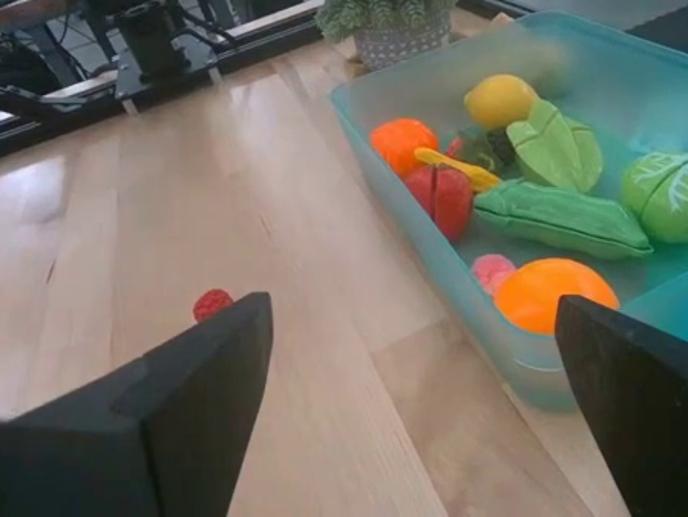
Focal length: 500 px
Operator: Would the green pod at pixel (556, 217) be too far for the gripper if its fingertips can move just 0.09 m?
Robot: Yes.
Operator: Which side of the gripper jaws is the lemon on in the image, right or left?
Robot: Right.
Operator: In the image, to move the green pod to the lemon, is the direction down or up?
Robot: Up.
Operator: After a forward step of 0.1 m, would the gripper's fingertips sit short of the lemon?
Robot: Yes.
